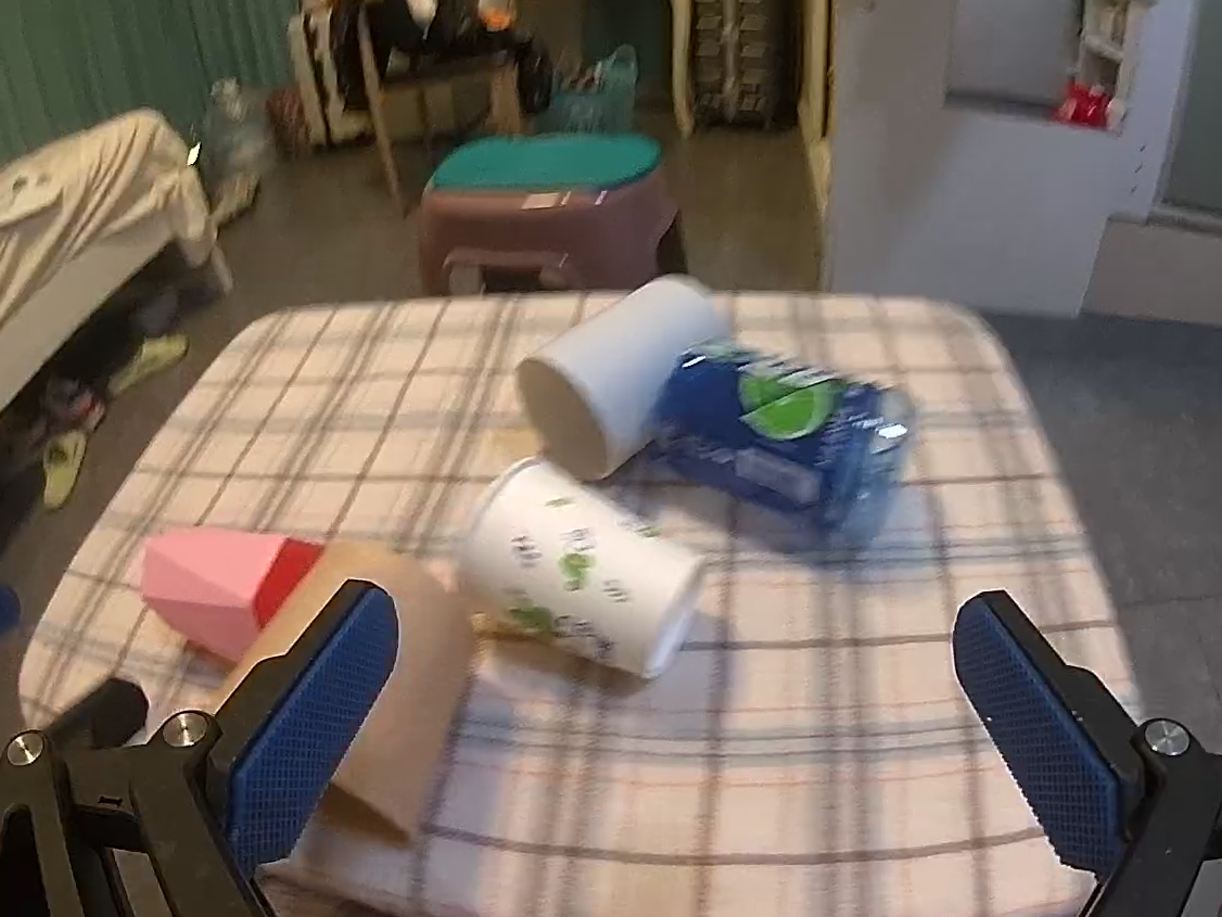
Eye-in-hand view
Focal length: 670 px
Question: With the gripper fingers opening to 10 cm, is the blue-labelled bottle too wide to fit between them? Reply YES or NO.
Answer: NO

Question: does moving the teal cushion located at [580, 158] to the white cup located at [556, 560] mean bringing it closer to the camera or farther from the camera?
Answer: closer

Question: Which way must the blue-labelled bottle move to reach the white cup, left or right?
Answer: left

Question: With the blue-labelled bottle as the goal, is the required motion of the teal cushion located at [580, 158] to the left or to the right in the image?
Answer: right

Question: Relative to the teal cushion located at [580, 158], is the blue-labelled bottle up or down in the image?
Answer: down

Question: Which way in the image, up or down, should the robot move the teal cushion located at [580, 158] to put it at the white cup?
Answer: down

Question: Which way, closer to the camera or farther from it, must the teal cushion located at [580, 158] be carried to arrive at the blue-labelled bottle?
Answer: closer

